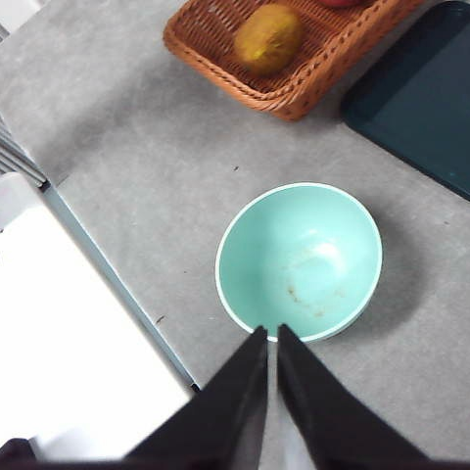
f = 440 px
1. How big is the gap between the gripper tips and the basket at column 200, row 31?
428mm.
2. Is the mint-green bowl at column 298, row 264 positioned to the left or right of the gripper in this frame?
Right.
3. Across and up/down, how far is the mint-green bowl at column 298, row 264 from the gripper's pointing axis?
Right: 22mm and down: 83mm.
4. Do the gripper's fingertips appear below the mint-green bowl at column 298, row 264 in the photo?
Yes.
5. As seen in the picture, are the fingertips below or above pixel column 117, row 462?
Above.
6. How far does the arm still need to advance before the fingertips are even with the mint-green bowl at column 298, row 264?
224mm.
